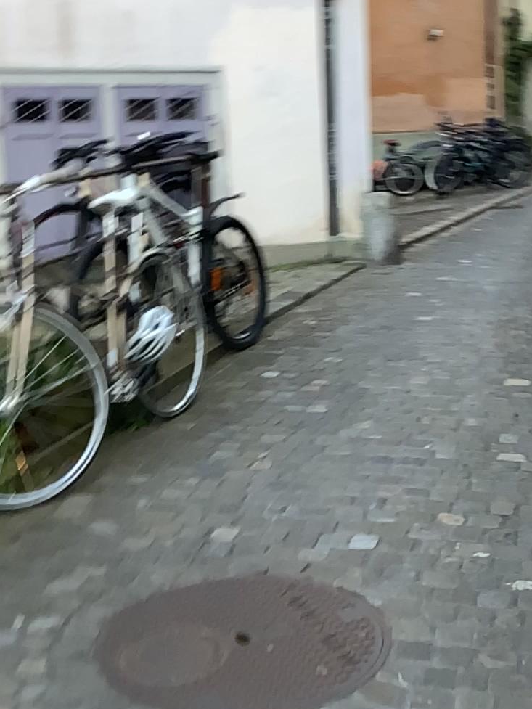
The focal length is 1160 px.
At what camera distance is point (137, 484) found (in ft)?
13.3

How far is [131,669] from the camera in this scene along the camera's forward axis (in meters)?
2.81

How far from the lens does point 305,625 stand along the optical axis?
2972 millimetres

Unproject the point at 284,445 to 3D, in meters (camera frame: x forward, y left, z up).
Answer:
(4.39, -0.07, -0.34)

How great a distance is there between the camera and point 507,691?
103 inches

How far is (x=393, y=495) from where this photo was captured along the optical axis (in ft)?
12.5

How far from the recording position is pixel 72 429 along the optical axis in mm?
4482

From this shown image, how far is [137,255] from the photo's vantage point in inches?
186

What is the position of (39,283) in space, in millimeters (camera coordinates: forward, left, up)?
(4543, 886, 280)

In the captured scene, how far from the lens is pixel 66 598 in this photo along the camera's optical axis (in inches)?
125

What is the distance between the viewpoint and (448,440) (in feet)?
14.0
